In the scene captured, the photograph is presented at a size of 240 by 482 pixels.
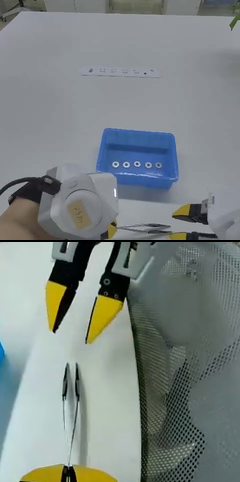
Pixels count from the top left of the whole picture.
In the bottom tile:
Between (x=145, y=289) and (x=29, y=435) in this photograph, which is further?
(x=145, y=289)

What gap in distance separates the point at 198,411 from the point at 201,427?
0.018 m

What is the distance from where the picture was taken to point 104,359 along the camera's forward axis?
0.654ft

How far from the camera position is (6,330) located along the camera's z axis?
20.2 cm

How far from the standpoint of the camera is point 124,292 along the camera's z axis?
5.67 inches

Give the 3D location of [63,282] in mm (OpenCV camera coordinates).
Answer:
(-45, -70, 143)

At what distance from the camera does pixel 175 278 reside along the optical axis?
23.7cm

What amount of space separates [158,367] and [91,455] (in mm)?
129

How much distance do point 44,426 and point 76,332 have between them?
0.118 m

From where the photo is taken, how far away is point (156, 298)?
0.849 feet

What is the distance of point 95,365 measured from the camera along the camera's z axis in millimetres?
193

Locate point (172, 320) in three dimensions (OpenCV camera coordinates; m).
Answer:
(0.072, -0.054, 0.233)

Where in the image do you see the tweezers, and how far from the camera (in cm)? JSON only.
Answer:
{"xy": [77, 389], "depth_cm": 17.1}

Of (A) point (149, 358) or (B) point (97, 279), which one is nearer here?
(A) point (149, 358)

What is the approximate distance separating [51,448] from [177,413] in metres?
0.130

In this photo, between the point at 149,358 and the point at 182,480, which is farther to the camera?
the point at 149,358

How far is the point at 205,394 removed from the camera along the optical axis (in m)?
0.173

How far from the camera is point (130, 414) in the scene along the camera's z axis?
16.8 centimetres
